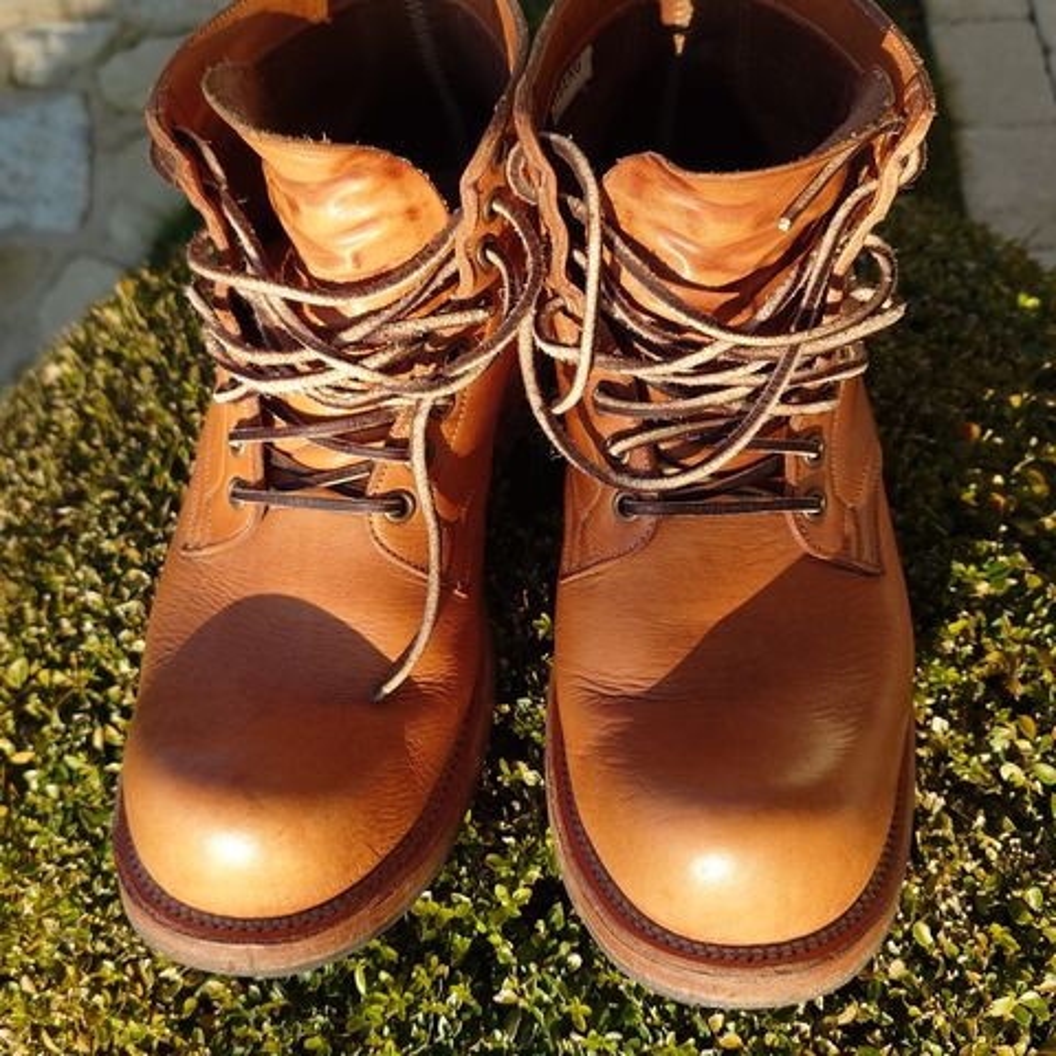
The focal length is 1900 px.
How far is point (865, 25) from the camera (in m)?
0.558
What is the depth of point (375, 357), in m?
0.572
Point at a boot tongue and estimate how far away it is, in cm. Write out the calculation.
Pixel: (731, 216)
Edges: (636, 291), (892, 100)
Size in pixels = √((892 - 636)² + (291 - 100)²) = 319 px
Physical size ≈ 9.0 cm
Depth = focal length × physical size / size in pixels = 1900 × 9.0 / 319 = 53.6 cm
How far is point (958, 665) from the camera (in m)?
0.649
